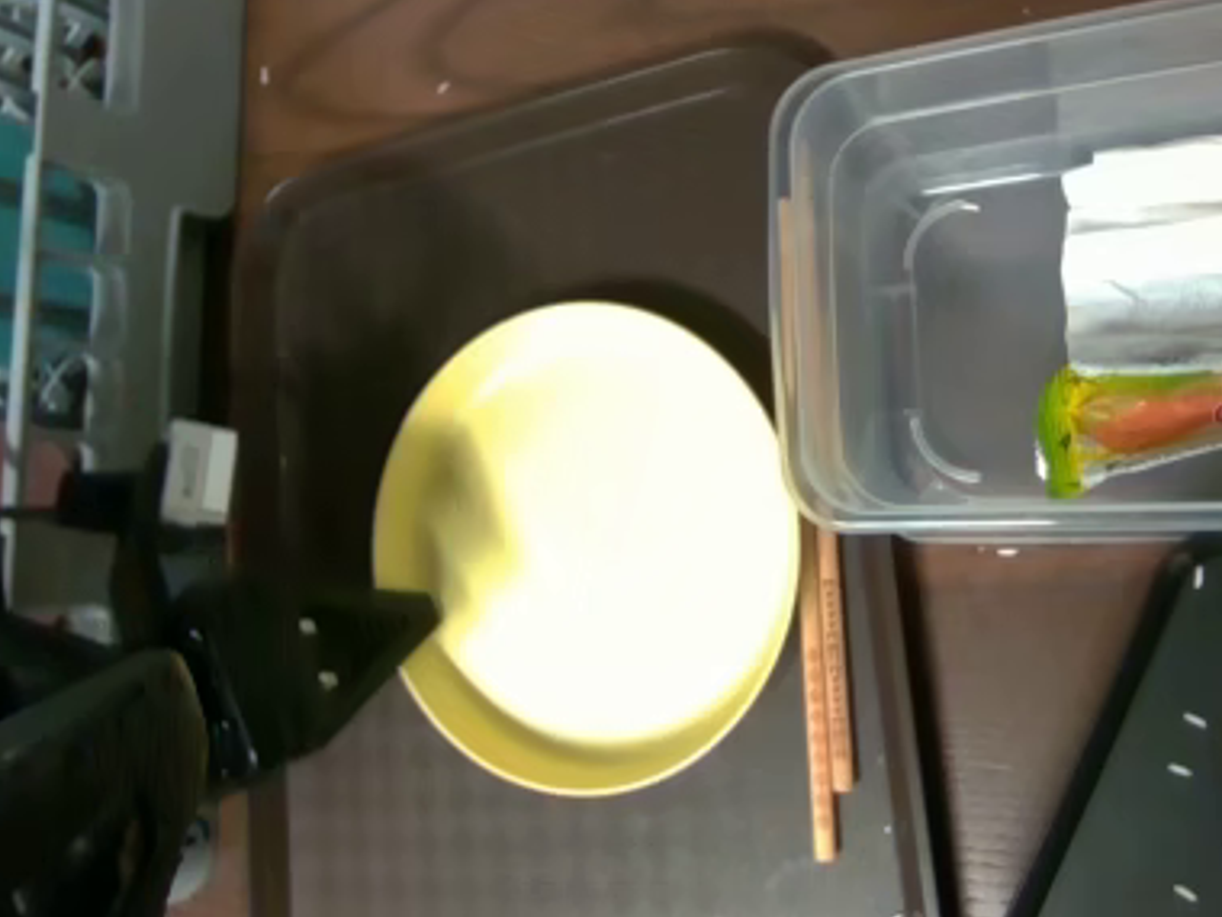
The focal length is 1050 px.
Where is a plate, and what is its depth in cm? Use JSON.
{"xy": [586, 516], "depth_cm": 41.8}
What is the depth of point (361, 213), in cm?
48.7
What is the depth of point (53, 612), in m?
0.417
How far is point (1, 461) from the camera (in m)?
0.434
